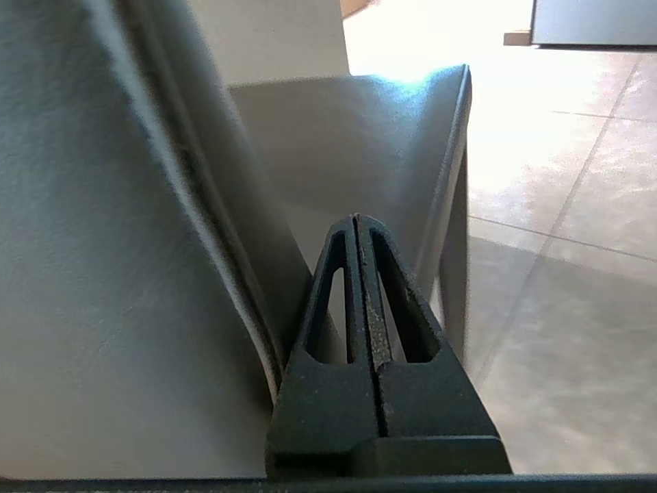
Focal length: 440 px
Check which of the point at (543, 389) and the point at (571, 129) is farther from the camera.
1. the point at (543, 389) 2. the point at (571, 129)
2.
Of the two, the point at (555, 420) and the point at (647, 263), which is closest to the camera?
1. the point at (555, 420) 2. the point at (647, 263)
1.
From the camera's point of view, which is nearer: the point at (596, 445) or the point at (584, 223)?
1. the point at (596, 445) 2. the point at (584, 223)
1.
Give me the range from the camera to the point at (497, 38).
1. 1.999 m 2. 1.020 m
1.
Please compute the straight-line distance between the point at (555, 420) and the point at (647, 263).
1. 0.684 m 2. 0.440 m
2.
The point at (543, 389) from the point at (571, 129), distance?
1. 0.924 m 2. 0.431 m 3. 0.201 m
1.
